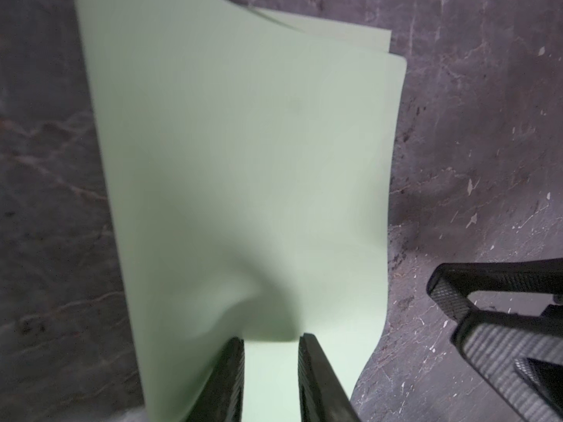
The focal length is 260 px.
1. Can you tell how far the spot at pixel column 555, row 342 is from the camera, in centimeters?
approx. 8.1 centimeters
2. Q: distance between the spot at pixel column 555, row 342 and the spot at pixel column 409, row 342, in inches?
approx. 3.7 inches
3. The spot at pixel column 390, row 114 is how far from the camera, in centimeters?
approx. 10.0 centimeters
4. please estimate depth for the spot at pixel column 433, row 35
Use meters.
approx. 0.099 meters
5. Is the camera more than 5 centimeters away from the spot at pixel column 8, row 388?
yes
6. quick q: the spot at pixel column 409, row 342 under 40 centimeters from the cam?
yes
